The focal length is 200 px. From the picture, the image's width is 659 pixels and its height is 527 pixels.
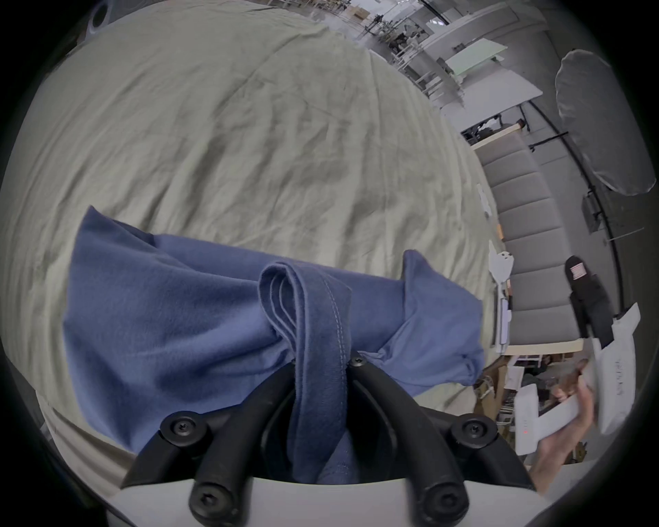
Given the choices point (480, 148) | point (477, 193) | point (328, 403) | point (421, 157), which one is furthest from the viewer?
point (480, 148)

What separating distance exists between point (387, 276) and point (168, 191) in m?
0.206

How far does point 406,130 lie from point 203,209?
398 mm

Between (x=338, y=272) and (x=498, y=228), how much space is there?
0.939 m

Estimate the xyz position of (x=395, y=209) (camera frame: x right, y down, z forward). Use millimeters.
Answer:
(81, -68, 227)

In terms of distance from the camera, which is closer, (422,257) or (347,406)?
(347,406)

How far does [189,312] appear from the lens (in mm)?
93

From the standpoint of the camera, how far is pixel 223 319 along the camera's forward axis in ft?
0.341

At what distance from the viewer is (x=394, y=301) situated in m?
0.185

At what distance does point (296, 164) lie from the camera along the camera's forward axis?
6.37 inches

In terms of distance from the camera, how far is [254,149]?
0.141m

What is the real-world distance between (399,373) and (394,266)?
0.371 ft

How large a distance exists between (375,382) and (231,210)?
0.447ft

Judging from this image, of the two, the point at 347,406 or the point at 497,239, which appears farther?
the point at 497,239

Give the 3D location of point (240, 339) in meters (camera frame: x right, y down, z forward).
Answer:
(-0.053, 0.045, 0.103)

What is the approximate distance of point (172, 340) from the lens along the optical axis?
0.271 ft

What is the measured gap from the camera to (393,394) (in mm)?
62

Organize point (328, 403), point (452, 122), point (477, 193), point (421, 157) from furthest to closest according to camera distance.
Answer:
point (452, 122) > point (477, 193) > point (421, 157) > point (328, 403)

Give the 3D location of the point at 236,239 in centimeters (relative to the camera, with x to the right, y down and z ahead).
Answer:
(-6.4, -1.7, 12.4)

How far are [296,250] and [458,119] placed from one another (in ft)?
10.667

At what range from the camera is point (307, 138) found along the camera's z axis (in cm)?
17.4

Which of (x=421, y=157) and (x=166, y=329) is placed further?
(x=421, y=157)

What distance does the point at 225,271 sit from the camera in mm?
112
